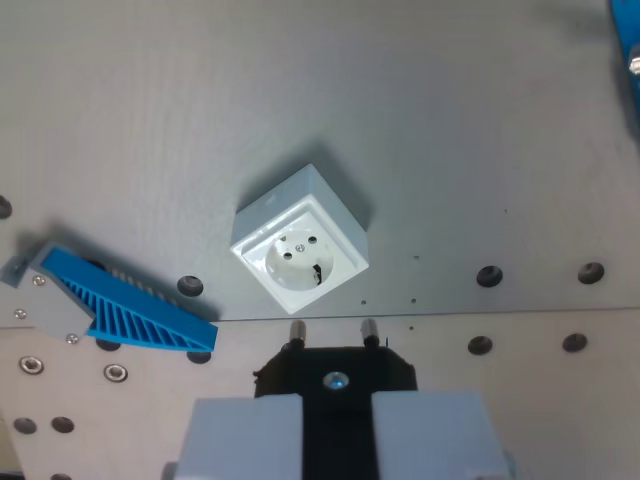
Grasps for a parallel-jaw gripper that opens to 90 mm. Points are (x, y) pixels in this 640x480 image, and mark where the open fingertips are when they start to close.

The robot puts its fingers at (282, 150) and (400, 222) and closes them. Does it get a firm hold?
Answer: No

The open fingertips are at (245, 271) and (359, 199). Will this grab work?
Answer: Yes

